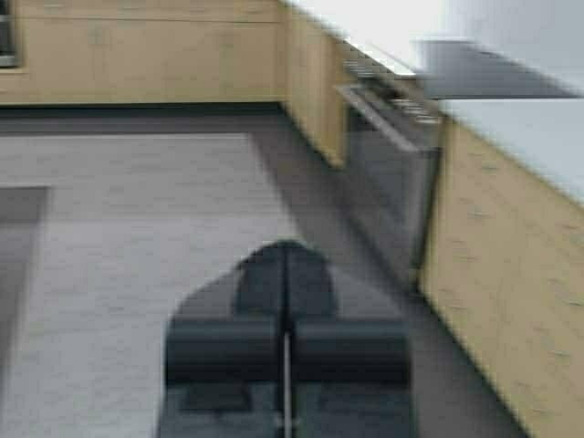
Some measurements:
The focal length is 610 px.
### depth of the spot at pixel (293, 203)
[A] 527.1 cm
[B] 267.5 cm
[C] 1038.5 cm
B

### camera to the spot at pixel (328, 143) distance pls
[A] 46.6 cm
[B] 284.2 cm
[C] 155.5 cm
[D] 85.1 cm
B

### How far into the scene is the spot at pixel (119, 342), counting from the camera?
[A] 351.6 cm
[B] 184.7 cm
B

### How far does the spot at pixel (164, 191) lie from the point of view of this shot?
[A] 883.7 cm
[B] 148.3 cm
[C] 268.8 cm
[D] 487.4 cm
C

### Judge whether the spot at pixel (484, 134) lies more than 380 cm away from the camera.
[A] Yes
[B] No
B

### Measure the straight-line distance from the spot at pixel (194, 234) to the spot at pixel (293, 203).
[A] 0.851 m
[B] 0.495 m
B

